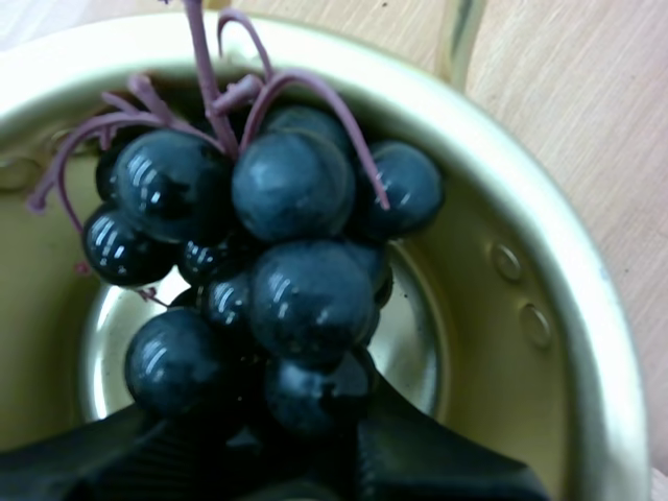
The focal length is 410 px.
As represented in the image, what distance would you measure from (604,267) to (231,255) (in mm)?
71

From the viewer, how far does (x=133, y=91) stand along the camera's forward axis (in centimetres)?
7.8

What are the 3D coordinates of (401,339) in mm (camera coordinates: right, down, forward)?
(22, 29, 138)

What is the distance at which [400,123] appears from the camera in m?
0.077

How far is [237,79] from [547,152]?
11.8 cm

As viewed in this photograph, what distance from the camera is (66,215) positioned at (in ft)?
0.349

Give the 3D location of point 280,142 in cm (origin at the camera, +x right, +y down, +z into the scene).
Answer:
(-0.9, -1.7, 6.2)

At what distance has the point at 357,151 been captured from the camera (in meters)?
0.074

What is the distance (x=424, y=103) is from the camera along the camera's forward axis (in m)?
0.073

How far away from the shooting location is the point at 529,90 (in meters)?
0.147

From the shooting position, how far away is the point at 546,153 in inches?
5.76

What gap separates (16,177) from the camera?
3.44 inches

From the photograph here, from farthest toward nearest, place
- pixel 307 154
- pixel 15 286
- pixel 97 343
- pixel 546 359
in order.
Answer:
pixel 97 343 → pixel 15 286 → pixel 546 359 → pixel 307 154

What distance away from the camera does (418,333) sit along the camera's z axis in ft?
0.455

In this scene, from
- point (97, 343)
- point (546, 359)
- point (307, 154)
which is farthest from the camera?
point (97, 343)

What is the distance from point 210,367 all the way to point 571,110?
15.0 centimetres

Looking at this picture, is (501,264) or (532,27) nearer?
(501,264)

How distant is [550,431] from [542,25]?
140 millimetres

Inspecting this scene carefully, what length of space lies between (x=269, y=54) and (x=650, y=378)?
0.539 ft

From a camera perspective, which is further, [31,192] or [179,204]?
[31,192]

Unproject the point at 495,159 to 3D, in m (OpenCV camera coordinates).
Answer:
(0.028, -0.017, 0.073)

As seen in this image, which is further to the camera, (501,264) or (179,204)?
(501,264)

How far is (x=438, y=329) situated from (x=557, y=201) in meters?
0.073
